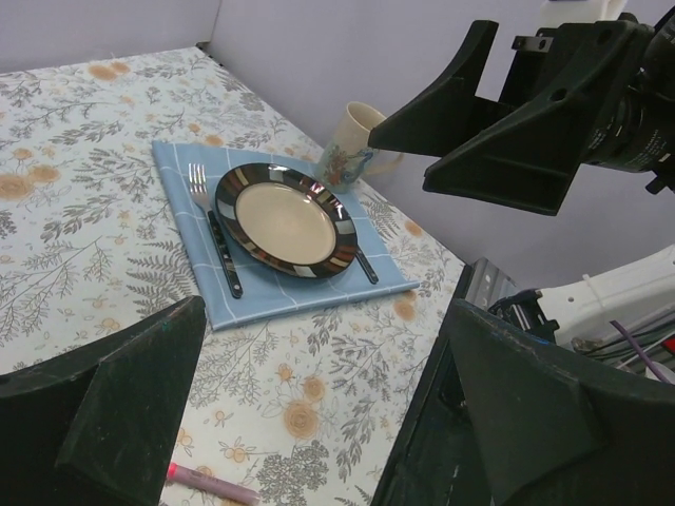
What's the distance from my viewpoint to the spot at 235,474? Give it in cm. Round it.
38 centimetres

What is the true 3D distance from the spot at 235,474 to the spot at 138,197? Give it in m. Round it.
0.35 metres

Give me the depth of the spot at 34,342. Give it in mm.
370 millimetres

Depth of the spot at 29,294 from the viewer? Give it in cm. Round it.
39 centimetres

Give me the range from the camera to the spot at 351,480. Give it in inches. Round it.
17 inches

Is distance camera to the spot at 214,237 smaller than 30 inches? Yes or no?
Yes

